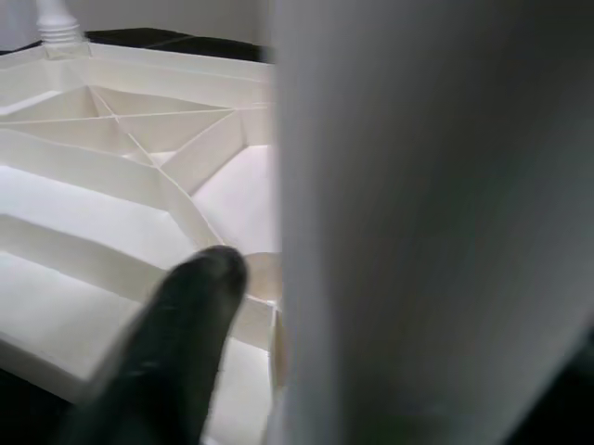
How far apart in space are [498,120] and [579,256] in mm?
32

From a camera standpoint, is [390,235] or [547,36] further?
[390,235]

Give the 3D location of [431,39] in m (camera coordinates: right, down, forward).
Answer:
(0.028, -0.037, 0.078)

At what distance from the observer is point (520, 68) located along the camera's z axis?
0.233 feet

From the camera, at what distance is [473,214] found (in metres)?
0.083

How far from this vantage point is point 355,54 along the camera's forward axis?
9.6 cm

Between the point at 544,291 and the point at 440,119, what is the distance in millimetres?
43

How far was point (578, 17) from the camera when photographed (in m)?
0.070

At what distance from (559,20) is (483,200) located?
36 millimetres

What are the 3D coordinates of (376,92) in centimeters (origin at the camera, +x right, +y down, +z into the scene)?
(1.9, -3.0, 9.1)

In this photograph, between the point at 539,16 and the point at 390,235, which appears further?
the point at 390,235

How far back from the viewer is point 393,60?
85mm

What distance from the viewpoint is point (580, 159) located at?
0.089m

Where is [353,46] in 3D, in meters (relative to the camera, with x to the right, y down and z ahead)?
(0.014, -0.044, 0.097)

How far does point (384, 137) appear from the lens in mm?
91

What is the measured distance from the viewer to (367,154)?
95 mm

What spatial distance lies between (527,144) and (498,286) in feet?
0.107

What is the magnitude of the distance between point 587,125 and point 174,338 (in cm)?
9.9

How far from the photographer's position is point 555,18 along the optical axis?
0.223ft

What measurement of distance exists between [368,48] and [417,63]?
1.6 centimetres
